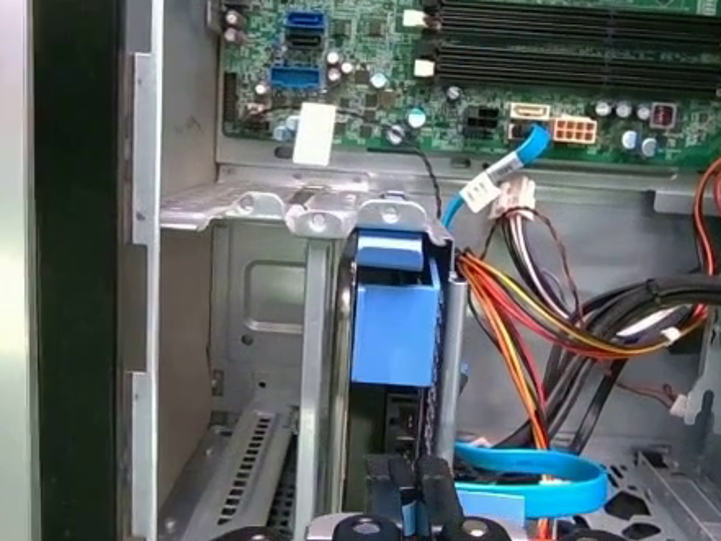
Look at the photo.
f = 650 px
distance camera the disk at x=396, y=326 -> 6.6 inches.
Depth estimate for the surface at x=656, y=412, please. -> 13.2 inches.
How long would a straight line from the surface at x=556, y=447 to the disk at x=396, y=326 be? -> 7.9 inches.
I need to know which of the surface at x=644, y=71 and the surface at x=438, y=350 is farther from the camera. -> The surface at x=644, y=71.
Estimate, in the real 3D scene, the distance from the surface at x=644, y=71 to the surface at x=44, y=196. -> 9.9 inches.
Assess if the surface at x=44, y=196 is at a larger distance from the camera than the surface at x=556, y=447. Yes or no? -> No.
How far away does the surface at x=337, y=396 sit from the point where this was shot? -> 7.0 inches.
depth of the surface at x=249, y=134 -> 11.6 inches.
